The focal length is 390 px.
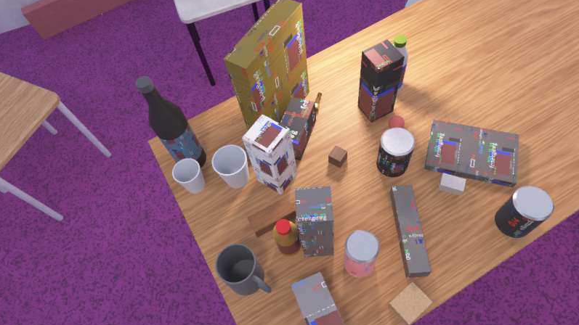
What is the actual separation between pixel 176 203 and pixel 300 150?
1076mm

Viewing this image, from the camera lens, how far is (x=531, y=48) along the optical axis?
1.09 metres

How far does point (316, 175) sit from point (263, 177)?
134mm

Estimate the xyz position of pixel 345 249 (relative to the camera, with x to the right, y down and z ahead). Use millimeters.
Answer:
(107, 166, 747)

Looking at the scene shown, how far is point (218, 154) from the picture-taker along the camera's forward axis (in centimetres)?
92.5

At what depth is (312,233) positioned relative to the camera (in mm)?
736

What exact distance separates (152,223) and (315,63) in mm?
1127

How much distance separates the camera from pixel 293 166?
3.034ft

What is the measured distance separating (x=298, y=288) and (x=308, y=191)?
199 mm

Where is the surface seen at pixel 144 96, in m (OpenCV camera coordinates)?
(-0.287, -0.132, 0.782)

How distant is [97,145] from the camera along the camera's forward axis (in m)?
1.93

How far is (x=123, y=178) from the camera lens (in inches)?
76.73

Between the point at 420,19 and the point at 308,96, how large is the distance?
434mm

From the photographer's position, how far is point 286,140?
0.82 metres

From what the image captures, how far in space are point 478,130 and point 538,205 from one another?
25.7cm

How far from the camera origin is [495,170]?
0.90 metres

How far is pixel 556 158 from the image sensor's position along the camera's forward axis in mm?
923

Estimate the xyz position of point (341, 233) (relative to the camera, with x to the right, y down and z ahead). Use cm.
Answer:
(11.8, 16.0, 88.6)

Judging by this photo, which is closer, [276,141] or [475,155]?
[276,141]
